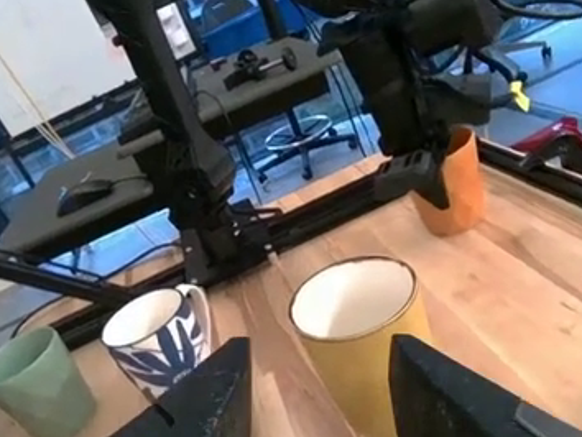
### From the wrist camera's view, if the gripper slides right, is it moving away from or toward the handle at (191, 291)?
Away from.

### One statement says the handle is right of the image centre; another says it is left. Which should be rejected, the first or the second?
The first.

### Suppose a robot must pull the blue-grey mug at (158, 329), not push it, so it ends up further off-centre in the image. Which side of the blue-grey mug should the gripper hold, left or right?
Left.

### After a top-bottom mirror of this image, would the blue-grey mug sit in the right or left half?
Left.

